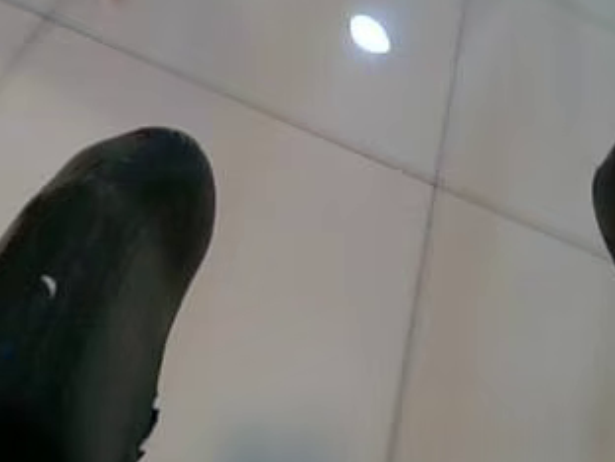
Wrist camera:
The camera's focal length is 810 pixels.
i need the depth for the surface at column 401, row 291
[m] Use a full sentence.
Answer:
The z-distance from the camera to the surface at column 401, row 291 is 0.974 meters.
i need the depth for the surface at column 340, row 417
[m] Use a full sentence.
Answer:
The surface at column 340, row 417 is at a depth of 0.883 meters.
Is the surface at column 192, row 58 more distant from the camera than 2 meters?
Answer:
No.
The surface at column 251, row 310 and the surface at column 448, row 85: which of them is farther from the lens? Use a full sentence.
Answer:
Between the surface at column 251, row 310 and the surface at column 448, row 85, the greater distance from the camera belongs to the surface at column 448, row 85.
If I'm looking through this camera, how far away is the surface at column 343, row 113 in m? Use a full sentence.
Answer:
The surface at column 343, row 113 sits 1.084 meters from the camera.
Estimate the distance from the camera to the surface at column 377, row 137. [m] Use a full sentence.
Answer:
The picture puts the surface at column 377, row 137 at a depth of 1.082 meters.
how far between the surface at column 343, row 113 and the surface at column 401, row 291
[m] Use a full sentence.
Answer:
The estimated distance from the surface at column 401, row 291 to the surface at column 343, row 113 is 0.263 meters.
